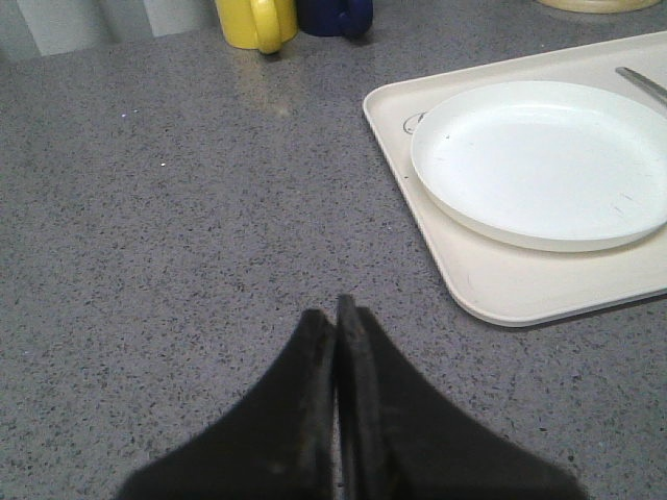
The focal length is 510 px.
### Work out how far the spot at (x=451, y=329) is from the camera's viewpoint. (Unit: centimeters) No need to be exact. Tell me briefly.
28 centimetres.

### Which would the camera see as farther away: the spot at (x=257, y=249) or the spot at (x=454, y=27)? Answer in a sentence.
The spot at (x=454, y=27) is the more distant one.

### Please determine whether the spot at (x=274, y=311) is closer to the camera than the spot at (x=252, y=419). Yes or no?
No.

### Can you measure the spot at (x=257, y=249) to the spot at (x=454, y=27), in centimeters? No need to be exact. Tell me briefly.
Around 37 centimetres, point to point.

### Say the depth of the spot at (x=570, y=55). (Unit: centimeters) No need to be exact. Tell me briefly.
47 centimetres, roughly.

